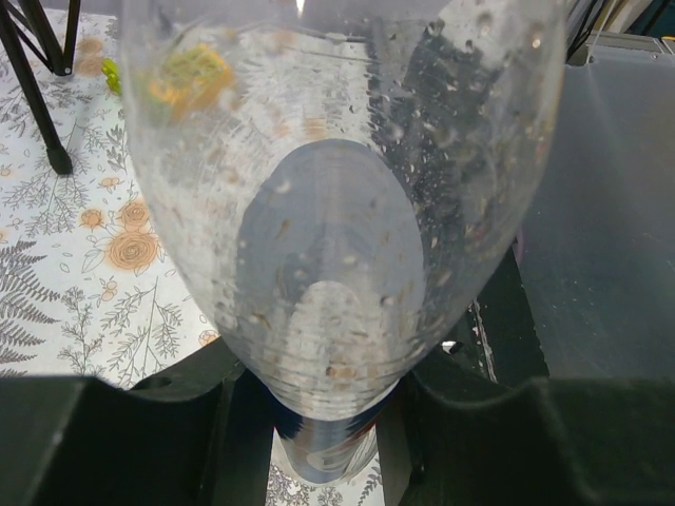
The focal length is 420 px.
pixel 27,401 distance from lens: 33 mm
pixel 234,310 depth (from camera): 71 mm
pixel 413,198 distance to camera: 66 mm
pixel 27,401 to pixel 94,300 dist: 361 mm
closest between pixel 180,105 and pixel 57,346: pixel 180,105
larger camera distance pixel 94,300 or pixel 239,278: pixel 94,300
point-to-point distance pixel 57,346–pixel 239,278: 332 mm
